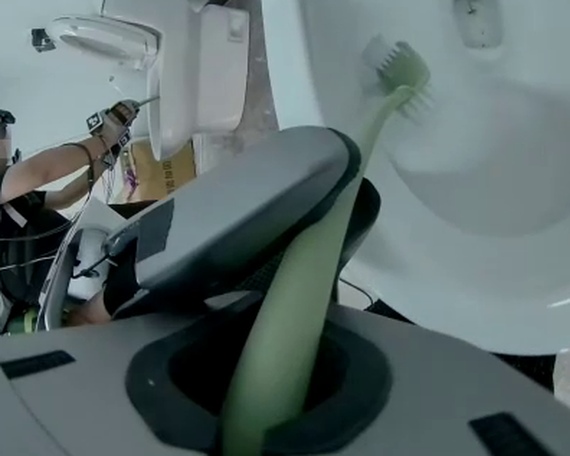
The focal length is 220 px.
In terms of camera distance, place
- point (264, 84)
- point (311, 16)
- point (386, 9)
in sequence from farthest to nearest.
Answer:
point (264, 84), point (386, 9), point (311, 16)

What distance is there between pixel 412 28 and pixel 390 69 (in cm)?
8.0

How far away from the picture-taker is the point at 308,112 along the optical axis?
0.531ft

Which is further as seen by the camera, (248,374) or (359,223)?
(359,223)

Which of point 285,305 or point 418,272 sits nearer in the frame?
point 285,305

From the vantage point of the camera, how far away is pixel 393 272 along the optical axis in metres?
0.161

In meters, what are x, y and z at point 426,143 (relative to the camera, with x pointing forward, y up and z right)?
(0.227, 0.096, 0.174)

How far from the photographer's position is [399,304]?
15.7cm

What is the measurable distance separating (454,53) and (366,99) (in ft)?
0.563

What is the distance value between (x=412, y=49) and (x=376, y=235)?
24.2cm

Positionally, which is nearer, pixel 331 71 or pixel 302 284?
pixel 302 284

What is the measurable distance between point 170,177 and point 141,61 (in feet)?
3.445

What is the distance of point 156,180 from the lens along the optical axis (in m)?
1.568

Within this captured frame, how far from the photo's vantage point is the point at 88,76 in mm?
1221

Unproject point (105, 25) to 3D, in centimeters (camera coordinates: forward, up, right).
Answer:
(40.6, 68.8, -63.3)

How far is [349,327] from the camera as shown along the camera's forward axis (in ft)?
0.252

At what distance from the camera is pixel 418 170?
0.752 ft

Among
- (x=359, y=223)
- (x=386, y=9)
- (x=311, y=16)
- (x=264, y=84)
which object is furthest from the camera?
(x=264, y=84)

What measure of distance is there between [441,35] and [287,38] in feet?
0.768

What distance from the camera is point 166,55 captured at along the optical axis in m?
0.598

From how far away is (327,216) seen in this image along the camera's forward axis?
9.7 centimetres

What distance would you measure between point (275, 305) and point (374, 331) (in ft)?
0.119

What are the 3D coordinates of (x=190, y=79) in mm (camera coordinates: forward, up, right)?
(724, 612, -394)
